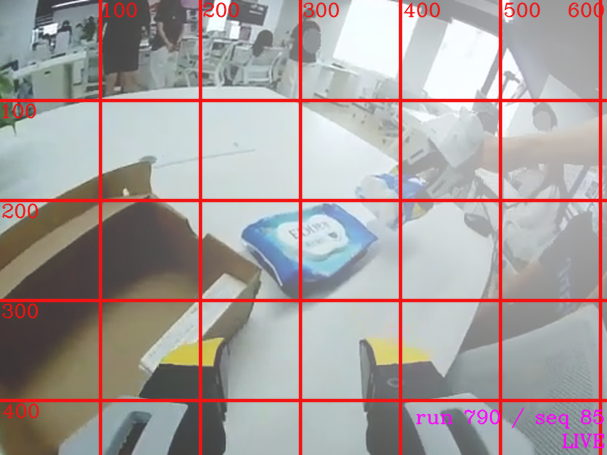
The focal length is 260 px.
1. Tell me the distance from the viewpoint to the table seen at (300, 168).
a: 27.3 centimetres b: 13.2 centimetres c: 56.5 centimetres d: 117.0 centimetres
c
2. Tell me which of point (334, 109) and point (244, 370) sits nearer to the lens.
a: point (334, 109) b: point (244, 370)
b
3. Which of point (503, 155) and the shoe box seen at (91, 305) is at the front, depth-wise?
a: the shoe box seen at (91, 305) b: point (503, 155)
a
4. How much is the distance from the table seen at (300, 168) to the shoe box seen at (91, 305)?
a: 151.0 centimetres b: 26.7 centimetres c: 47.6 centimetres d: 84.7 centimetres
c
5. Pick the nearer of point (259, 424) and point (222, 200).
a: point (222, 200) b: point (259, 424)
b
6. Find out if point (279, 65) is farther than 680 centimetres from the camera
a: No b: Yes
a
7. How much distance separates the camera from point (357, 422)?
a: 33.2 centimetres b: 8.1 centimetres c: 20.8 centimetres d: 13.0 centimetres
c
